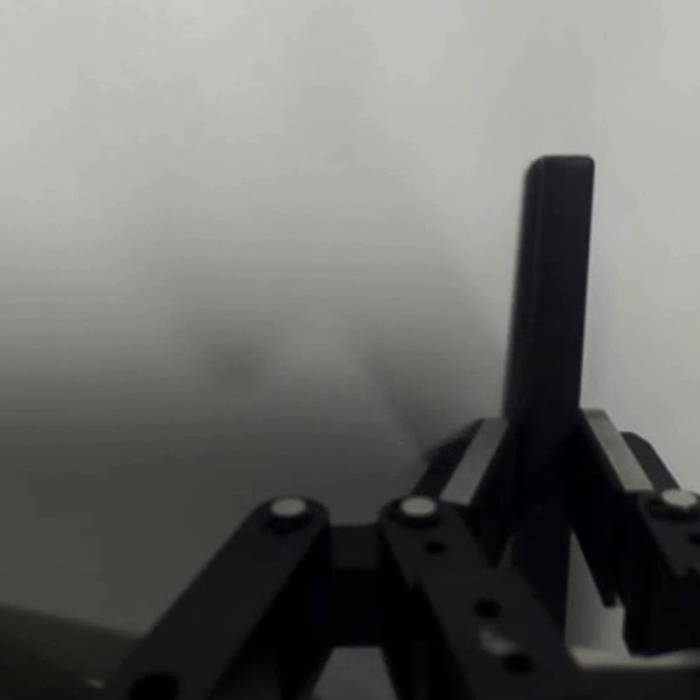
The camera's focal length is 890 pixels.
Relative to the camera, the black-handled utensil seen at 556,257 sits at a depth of 16.3 cm.
